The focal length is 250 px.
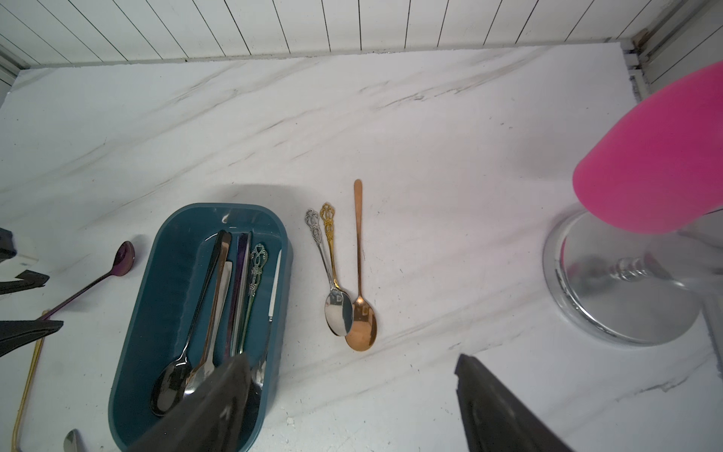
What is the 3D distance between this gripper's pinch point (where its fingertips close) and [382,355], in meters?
0.230

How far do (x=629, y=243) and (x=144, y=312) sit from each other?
1.842 feet

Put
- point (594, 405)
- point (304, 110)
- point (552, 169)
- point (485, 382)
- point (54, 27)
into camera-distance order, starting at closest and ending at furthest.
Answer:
point (485, 382), point (594, 405), point (552, 169), point (304, 110), point (54, 27)

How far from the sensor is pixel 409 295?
31.8 cm

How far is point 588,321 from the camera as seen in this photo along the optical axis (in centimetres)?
27.9

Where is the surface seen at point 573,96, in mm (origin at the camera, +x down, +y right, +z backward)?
(-180, 332, -377)

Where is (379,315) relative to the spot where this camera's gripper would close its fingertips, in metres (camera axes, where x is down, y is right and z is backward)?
(0.054, 0.034, -0.220)

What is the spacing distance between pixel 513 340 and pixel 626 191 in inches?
7.20

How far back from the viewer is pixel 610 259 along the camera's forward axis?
0.290 metres

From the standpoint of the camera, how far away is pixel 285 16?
427 millimetres

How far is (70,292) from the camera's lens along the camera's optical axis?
36.2 centimetres

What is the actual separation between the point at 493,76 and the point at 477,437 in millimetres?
466

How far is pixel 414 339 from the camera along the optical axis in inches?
11.95

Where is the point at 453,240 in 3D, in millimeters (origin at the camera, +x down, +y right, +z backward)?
(18, 134, -332)

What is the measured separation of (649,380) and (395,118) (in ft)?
1.374

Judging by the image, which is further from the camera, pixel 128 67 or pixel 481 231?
pixel 128 67

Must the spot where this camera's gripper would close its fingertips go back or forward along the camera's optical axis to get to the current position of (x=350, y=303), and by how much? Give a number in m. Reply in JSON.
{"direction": "forward", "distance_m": 0.212}

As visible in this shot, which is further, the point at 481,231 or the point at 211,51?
the point at 211,51

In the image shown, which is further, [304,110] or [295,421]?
[304,110]

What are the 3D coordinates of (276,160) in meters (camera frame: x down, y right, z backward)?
(-0.095, -0.116, -0.394)

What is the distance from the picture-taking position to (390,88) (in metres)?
0.412

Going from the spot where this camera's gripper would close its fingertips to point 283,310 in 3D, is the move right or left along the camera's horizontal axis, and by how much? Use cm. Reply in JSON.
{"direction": "left", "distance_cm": 7.9}

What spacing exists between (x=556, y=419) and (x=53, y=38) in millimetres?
949

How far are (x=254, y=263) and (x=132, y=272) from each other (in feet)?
0.600

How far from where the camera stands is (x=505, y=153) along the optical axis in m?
0.361

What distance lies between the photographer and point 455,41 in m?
0.430

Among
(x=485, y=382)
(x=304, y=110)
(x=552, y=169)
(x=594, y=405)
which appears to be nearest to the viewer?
(x=485, y=382)
